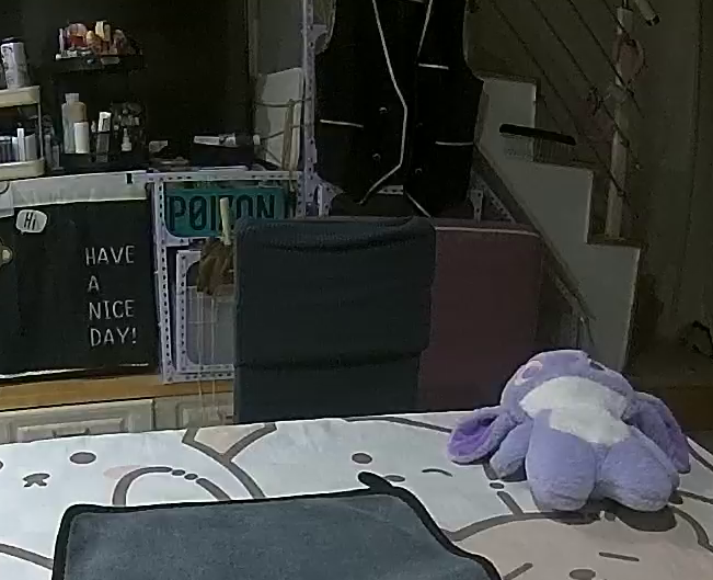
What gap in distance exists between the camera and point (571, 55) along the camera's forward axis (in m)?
2.485

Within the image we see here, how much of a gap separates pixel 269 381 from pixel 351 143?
0.983 m

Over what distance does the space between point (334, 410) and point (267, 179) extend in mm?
912

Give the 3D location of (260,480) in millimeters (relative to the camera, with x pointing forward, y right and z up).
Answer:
(698, -84, -166)

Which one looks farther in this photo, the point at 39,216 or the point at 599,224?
the point at 599,224

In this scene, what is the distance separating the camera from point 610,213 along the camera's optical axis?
2.659 metres

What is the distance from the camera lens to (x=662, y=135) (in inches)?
121.03

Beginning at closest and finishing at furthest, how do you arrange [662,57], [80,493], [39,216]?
[80,493] < [39,216] < [662,57]

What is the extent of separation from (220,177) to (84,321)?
0.561 meters

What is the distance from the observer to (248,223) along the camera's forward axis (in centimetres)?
139.8

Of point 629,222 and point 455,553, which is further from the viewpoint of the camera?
point 629,222

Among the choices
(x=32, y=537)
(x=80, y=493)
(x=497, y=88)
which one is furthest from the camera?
(x=497, y=88)

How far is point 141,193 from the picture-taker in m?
2.189

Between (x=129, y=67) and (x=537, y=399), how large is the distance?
1.804 m

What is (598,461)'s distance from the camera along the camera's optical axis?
682 mm

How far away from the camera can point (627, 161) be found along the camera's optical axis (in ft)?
8.625

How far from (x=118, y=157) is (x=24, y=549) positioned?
69.84 inches

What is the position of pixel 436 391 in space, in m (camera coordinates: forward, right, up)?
(2.286, 0.224, -0.276)

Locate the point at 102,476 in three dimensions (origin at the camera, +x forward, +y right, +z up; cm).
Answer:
(68.0, -22.3, -16.1)

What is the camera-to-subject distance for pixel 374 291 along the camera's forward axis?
1495 mm

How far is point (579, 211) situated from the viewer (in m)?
2.587

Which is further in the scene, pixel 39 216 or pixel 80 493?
pixel 39 216

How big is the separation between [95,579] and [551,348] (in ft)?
7.617
